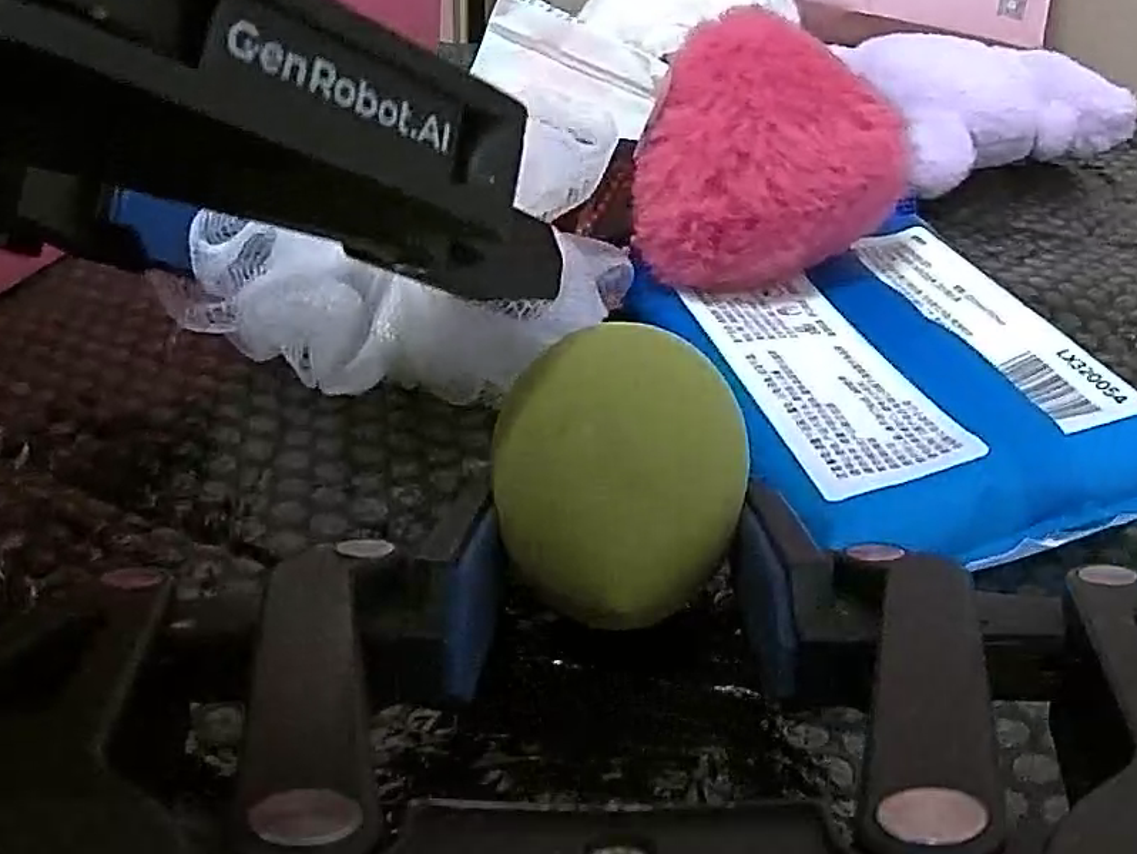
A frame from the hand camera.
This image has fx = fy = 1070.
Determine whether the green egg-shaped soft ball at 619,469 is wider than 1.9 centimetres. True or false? True.
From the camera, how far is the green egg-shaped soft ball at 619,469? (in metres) 0.121 metres.
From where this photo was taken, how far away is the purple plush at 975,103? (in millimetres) 313 millimetres.
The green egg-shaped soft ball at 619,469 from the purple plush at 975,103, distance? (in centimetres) 23.4 centimetres.
